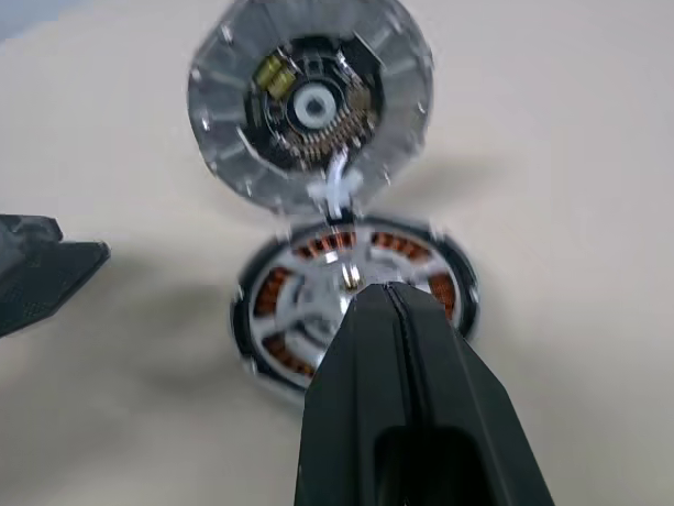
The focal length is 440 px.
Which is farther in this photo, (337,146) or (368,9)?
(337,146)

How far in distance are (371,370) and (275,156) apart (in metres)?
0.126

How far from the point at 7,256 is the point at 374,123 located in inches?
5.20

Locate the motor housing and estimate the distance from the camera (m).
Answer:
(254,339), 0.158 m

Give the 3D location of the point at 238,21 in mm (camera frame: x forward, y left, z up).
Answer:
(138, 32, 74)

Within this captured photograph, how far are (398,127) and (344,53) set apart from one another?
0.121 feet

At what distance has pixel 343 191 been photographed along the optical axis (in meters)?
0.186

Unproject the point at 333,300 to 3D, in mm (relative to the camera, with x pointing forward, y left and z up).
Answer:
(166, 1, -18)

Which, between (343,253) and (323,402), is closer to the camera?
(323,402)

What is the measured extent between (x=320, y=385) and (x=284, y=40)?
0.400 ft

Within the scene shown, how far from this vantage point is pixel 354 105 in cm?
16.9

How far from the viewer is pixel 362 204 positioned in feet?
0.629

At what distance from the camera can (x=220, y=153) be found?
16.4 centimetres

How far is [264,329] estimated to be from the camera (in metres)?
0.161

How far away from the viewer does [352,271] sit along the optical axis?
17.4 centimetres

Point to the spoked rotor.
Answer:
[351, 288]

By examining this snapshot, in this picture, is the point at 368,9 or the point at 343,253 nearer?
the point at 368,9

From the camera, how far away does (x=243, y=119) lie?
160 millimetres

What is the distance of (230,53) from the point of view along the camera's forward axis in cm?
14.3
